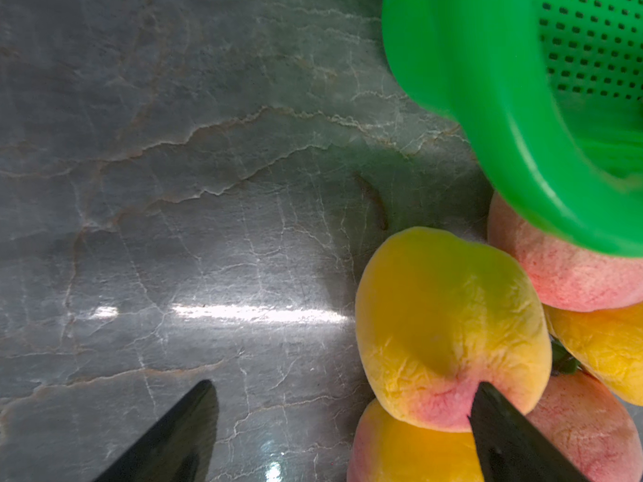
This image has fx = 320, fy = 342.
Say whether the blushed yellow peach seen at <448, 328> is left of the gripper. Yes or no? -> No.
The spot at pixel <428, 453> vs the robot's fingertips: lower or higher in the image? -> Lower.
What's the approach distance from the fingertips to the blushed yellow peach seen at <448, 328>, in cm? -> 1.8 cm.
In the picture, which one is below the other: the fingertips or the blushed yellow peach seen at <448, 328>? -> The fingertips.
